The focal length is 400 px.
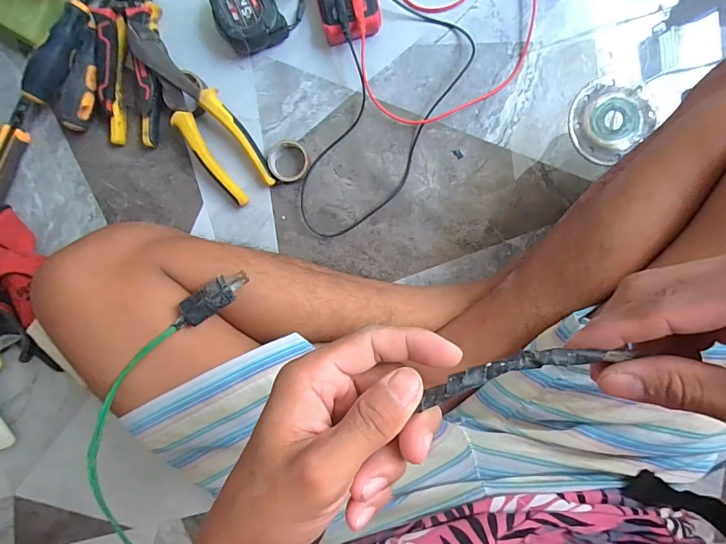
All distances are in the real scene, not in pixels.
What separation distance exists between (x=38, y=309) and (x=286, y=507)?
0.295 metres

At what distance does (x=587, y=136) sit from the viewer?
43.2cm

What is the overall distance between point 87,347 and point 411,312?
282mm

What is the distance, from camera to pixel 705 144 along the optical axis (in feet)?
0.860

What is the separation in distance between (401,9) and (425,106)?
0.100m

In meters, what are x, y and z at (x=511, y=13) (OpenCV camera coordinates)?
(0.157, -0.273, 0.421)

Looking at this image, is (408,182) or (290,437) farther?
(408,182)

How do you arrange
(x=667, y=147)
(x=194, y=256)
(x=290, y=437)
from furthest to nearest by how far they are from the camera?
(x=194, y=256)
(x=667, y=147)
(x=290, y=437)

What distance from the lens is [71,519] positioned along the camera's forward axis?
19.66 inches

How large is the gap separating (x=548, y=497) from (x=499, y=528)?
4.4cm

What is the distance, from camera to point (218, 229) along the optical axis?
1.510ft

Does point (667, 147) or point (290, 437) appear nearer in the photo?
point (290, 437)

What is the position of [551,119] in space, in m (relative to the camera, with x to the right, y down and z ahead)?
(0.206, -0.165, 0.432)

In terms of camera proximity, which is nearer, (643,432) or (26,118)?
(643,432)

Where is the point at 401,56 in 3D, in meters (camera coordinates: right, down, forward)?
(0.041, -0.233, 0.431)

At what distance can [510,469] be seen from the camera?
0.313 meters

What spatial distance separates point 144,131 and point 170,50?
9.1 centimetres

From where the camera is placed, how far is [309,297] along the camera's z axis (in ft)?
1.197

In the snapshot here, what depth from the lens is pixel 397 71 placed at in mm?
433

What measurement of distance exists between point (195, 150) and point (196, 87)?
0.063 meters

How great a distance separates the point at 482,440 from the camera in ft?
1.079

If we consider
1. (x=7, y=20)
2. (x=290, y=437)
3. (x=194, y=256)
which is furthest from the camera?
(x=7, y=20)

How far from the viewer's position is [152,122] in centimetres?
43.4
